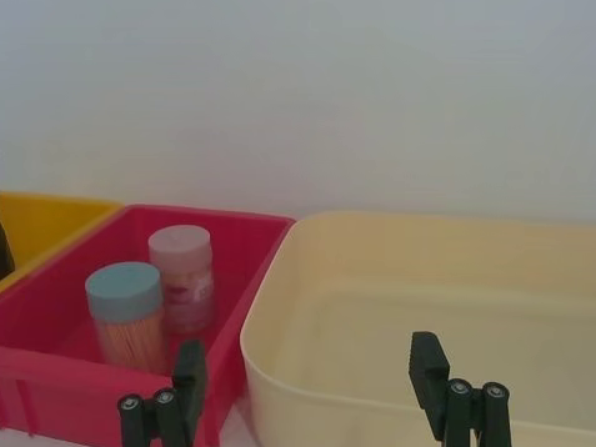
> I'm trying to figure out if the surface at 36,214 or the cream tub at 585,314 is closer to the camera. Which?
I'd say the cream tub at 585,314.
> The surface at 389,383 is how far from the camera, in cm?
It's 36.3 centimetres away.
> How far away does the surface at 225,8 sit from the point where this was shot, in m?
0.457 metres.
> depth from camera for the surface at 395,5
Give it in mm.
It's about 427 millimetres away.
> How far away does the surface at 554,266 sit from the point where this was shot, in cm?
44.8 centimetres, roughly.
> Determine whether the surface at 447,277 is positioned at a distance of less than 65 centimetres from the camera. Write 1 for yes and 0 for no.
1
